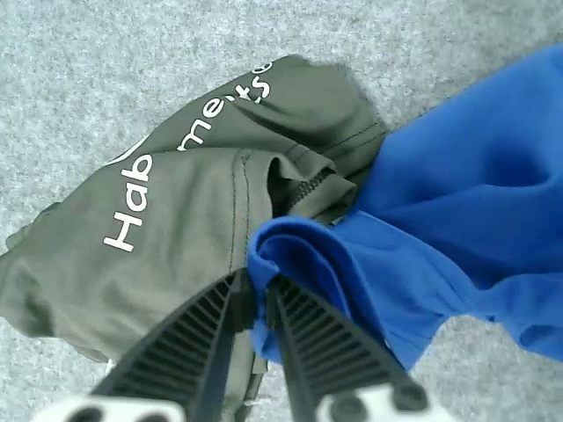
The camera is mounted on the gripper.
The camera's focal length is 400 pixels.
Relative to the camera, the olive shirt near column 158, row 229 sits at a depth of 19.0 centimeters.
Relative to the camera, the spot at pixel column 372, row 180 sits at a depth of 20.2 centimeters.
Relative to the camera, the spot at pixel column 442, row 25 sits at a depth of 21.0 centimeters.
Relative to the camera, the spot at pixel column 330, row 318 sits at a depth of 10.3 centimeters.
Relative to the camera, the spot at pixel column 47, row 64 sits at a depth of 26.3 centimeters.
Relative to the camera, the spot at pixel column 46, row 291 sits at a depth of 20.5 centimeters.
